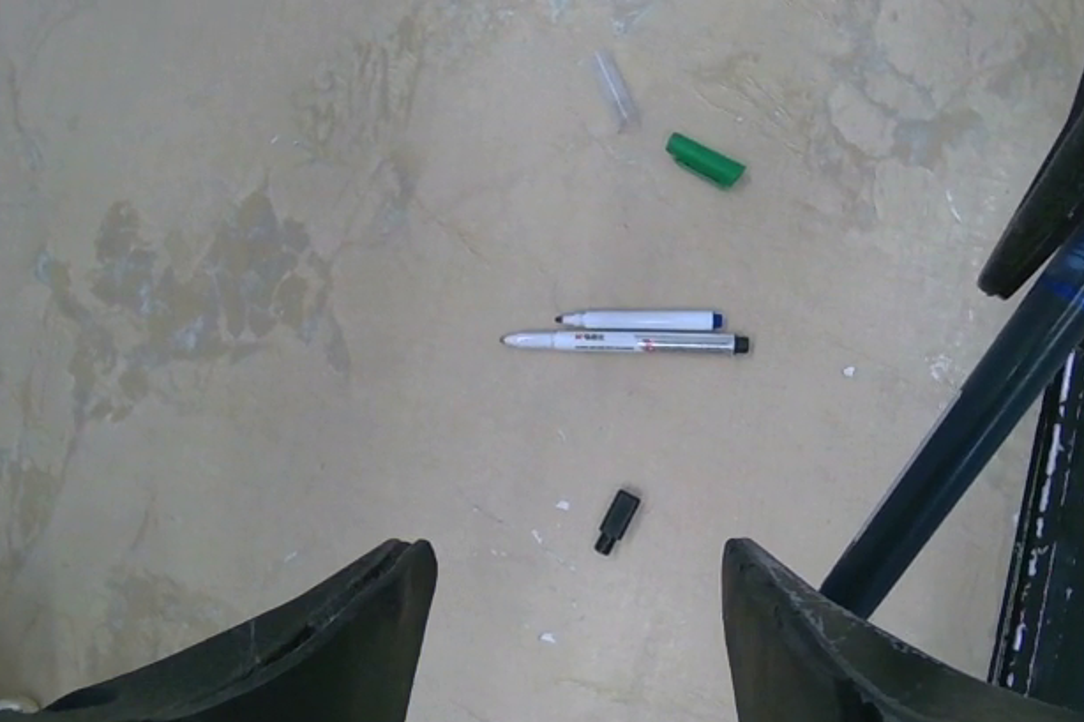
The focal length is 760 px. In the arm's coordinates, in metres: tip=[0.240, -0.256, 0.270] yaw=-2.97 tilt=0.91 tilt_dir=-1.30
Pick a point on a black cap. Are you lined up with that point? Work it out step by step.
Black cap: at (625, 503)
Spot straight below the gripper: (653, 505)
Offset right in the image ≈ -0.014 m
Offset up in the image ≈ 0.001 m
Image right, in the arm's axes = (cos(yaw), sin(yaw)) = (cos(-2.97), sin(-2.97)) = (-0.985, -0.171)
Image up, in the arm's axes = (-sin(yaw), cos(yaw)) = (0.171, -0.985)
Move = offset right × image right + offset up × image up = -0.014 × (-0.985, -0.171) + 0.001 × (0.171, -0.985) = (0.014, 0.001) m
Target = tip + move = (0.240, -0.256) + (0.014, 0.001) = (0.254, -0.255) m
Length of the move = √(0.014² + 0.001²) = 0.014 m
Lined up (within 0.02 m)? 0.014 < 0.02, so yes
